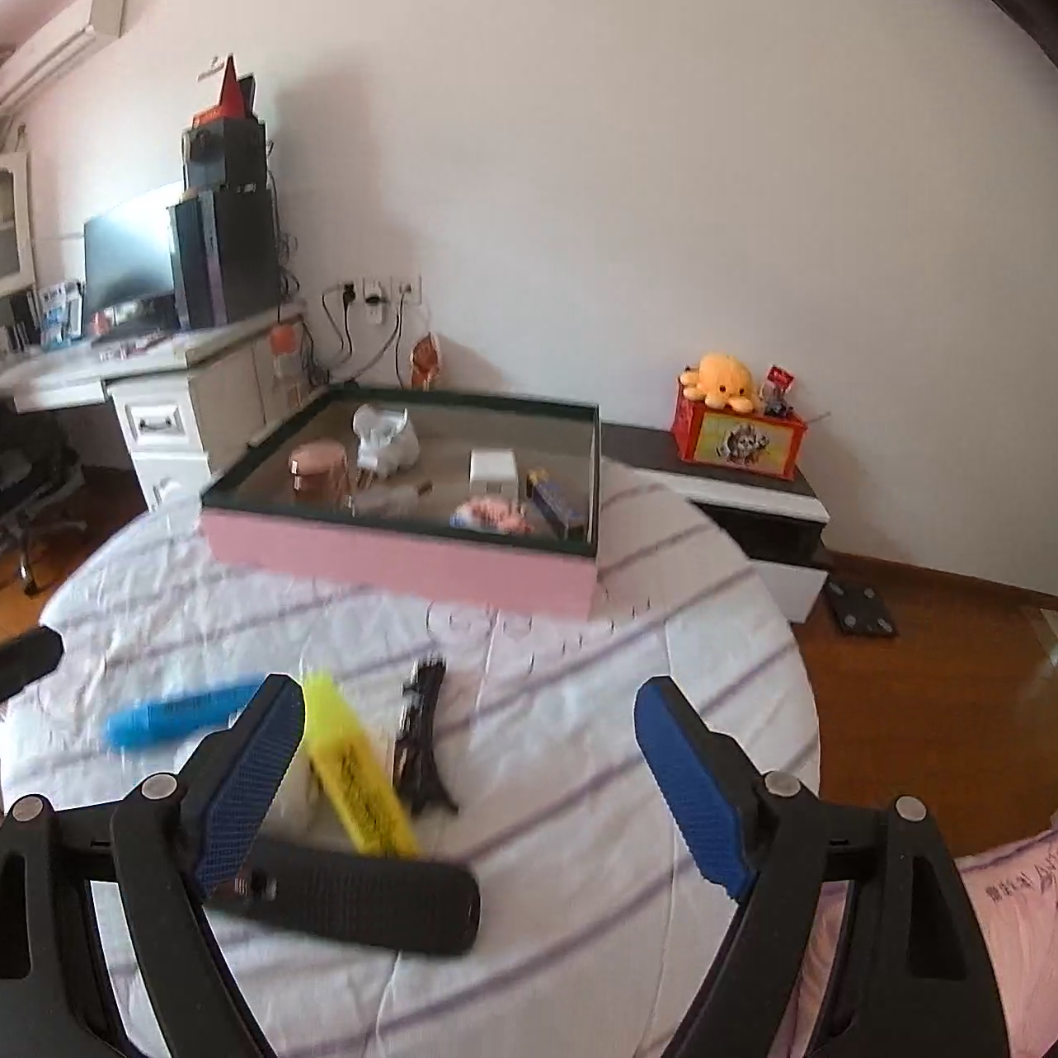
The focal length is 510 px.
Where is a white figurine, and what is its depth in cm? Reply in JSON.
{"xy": [386, 434], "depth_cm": 45.5}
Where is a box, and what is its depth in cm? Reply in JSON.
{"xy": [253, 524], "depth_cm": 33.4}
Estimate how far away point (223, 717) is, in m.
0.244
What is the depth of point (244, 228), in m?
1.038
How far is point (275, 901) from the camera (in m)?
0.158
